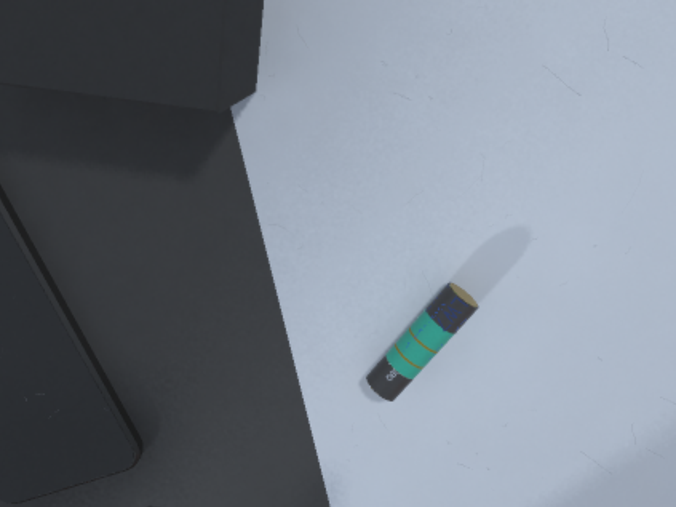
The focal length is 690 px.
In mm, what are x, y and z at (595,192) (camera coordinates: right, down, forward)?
(90, -21, 249)

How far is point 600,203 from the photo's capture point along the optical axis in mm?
250

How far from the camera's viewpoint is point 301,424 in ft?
0.938

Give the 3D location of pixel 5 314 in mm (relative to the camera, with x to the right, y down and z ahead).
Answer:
(-133, 24, 268)

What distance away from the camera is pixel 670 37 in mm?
232

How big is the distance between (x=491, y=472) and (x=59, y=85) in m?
0.220

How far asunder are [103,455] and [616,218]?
22.5 cm

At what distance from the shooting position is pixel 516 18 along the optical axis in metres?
0.232

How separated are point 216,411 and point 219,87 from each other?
0.500 feet

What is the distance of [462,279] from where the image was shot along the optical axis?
0.261m

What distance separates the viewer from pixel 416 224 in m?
0.256

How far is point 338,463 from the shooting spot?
0.291 meters

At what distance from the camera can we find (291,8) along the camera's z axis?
0.235 metres

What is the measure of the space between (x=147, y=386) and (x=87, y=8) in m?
0.160
